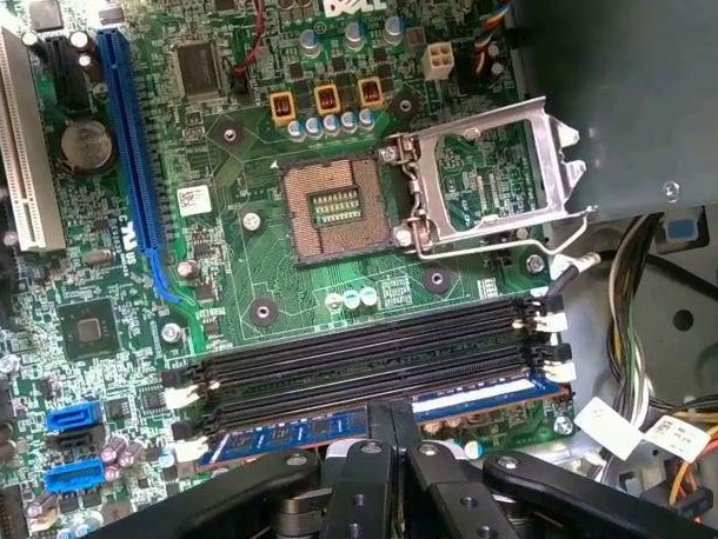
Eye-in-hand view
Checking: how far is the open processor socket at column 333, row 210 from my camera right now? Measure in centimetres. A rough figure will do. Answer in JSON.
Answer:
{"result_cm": 20}
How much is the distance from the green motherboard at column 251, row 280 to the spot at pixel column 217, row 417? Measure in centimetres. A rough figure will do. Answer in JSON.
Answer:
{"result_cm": 6}
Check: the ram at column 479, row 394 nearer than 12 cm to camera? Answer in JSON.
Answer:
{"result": false}
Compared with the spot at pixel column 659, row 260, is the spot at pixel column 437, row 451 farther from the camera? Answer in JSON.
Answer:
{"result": false}
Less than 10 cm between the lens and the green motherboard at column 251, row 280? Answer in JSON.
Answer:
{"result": false}
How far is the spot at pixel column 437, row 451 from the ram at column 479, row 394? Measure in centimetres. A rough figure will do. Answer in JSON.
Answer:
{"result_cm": 7}
